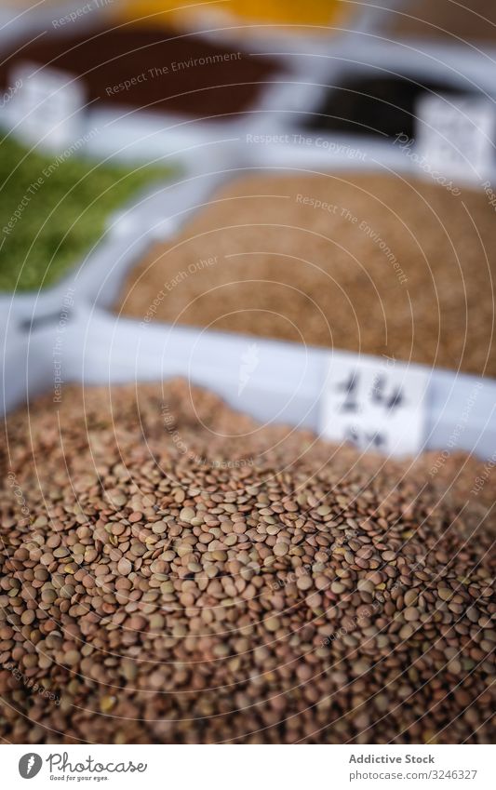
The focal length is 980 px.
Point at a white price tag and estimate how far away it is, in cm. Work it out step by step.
Position in the image: (374, 404)
Edge pixels: (326, 382), (424, 424)
Apparent size = sqrt((424 - 326)**2 + (424 - 382)**2) = 107 px
Physical size ~ 6.2 cm
Distance from the camera = focal length * physical size / apparent size = 980 * 6.2 / 107 = 56.8 cm
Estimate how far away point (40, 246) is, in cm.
69.4
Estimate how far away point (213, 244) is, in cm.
71.1
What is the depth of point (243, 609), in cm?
45.6
